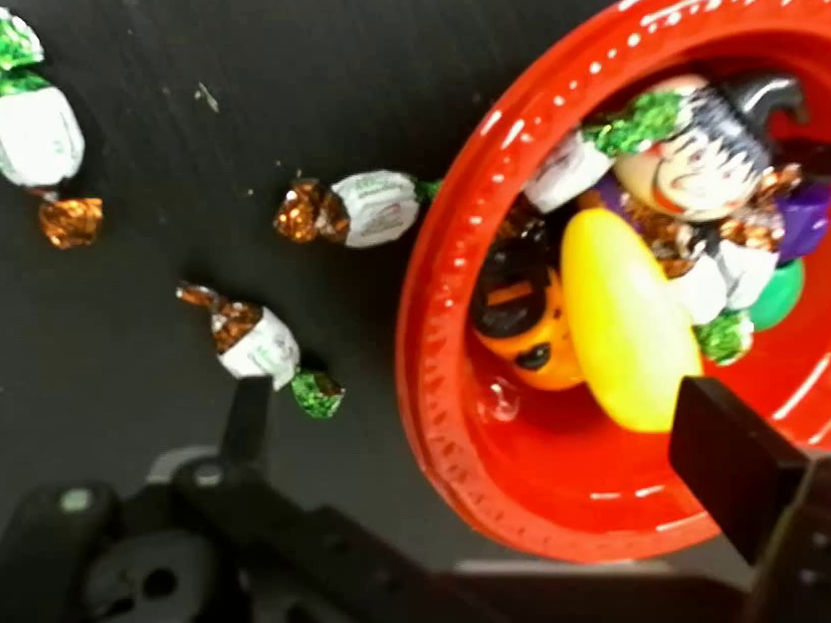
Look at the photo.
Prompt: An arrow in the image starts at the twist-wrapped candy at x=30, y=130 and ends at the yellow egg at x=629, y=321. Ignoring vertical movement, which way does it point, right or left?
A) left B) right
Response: B)

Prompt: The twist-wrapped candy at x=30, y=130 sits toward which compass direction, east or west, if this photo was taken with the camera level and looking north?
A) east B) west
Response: B)

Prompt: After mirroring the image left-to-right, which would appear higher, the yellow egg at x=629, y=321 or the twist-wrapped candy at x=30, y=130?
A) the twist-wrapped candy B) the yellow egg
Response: A)

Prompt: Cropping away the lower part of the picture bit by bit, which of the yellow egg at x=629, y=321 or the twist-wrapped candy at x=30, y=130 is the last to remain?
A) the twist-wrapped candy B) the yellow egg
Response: A)

